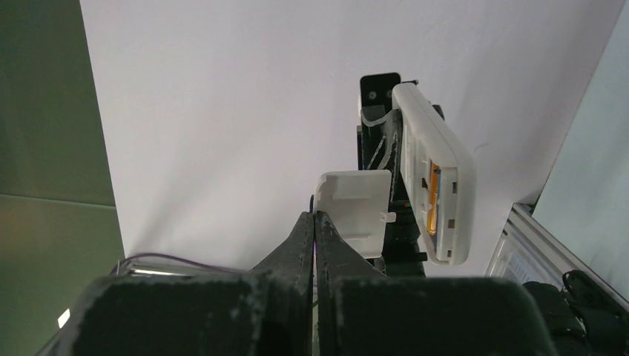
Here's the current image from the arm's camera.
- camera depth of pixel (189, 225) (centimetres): 78.3
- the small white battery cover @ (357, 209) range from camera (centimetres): 14.4
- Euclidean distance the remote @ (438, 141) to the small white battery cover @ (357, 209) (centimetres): 4.5
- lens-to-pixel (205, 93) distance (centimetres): 64.7
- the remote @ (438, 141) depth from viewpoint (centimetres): 13.1
